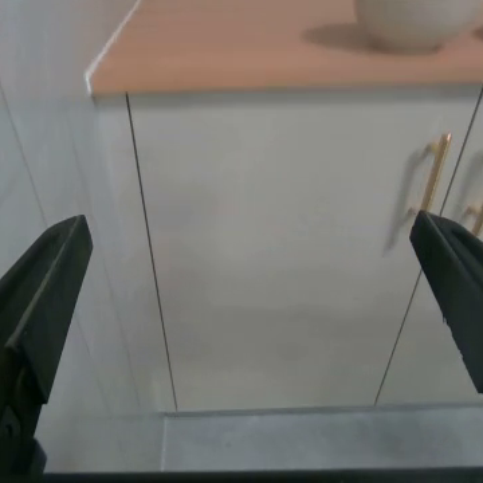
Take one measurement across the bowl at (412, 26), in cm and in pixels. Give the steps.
True size ≈ 11.6 cm
Endpoints: (358, 26), (472, 26)
Size in pixels = 472 - 358 = 114 px
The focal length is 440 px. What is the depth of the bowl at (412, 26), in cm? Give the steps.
Distance = focal length × true size / size in pixels = 440 × 11.6 / 114 = 44.8 cm
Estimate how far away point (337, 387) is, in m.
0.824
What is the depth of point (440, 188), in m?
0.557
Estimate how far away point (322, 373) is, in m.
0.793
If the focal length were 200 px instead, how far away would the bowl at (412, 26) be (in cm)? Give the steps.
Distance = focal length × true size / size in pixels = 200 × 11.6 / 114 = 20.4 cm
